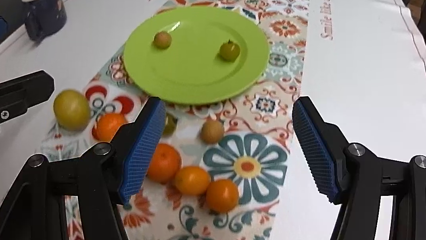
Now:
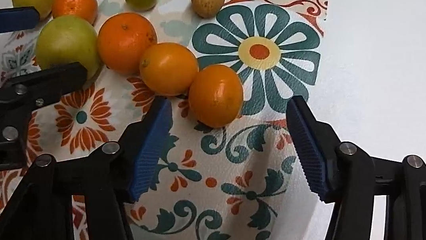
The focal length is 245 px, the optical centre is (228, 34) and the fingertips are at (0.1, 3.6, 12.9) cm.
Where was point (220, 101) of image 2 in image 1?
[225, 198]
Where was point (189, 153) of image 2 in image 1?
[205, 228]
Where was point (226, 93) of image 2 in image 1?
[229, 193]
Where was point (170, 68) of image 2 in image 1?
[195, 182]
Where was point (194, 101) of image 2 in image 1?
[209, 198]
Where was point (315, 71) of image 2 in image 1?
[283, 177]
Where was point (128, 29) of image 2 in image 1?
[164, 156]
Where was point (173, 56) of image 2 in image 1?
[196, 174]
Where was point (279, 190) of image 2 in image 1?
out of view
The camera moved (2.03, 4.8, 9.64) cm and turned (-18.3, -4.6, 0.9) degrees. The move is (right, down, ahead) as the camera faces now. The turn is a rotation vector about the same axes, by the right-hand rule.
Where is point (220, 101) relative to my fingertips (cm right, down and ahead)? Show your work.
Match in image 1: (225, 198)
Lens distortion: significant, but it mostly cancels in the depth
Corrected for the turn = (225, 198) rotated by (18.3, 4.6, -0.9) degrees = (246, 102)
Parallax in x = 246 − 220 = 26 px
Pixels from centre = 246 − 228 = 18 px
Depth = (focal length × move right − pixels from centre × move ahead) ÷ parallax = (245 × 2.03 − 18 × 9.64) ÷ 26 = (497.35 − 173.52) ÷ 26 = 323.83 ÷ 26 = 12.5 cm
Right of the camera = (x − centre x) × depth ÷ focal length = (220 − 228) × 12.5 ÷ 245 = -0.4 cm
Down from the camera = (y − centre y) × depth ÷ focal length = (101 − 34) × 12.5 ÷ 245 = 3.4 cm
Offset = (right, down, depth) − fingertips = (-0.4, 3.4, 12.5) − (0.1, 3.6, 12.9) = (-0.5, -0.2, -0.4) cm
Between the fingers? yes
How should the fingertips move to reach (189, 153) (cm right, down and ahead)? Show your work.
Match in image 1: (205, 228)
Lens distortion: significant, but it mostly cancels in the depth
Corrected for the turn = (205, 228) rotated by (18.3, 4.6, -0.9) degrees = (229, 123)
Parallax in x = 229 − 189 = 40 px
Pixels from centre = 229 − 228 = 1 px
Depth = (focal length × move right − pixels from centre × move ahead) ÷ parallax = (245 × 2.03 − 1 × 9.64) ÷ 40 = (497.35 − 9.64) ÷ 40 = 487.71 ÷ 40 = 12.2 cm
Right of the camera ≈ -2.2 cm
Down from the camera ≈ 6.5 cm
Offset = (right, down, depth) − fingertips = (-2.2, 6.5, 12.2) − (0.1, 3.6, 12.9) = (-2.3, 2.9, -0.7) cm
Between the fingers? no
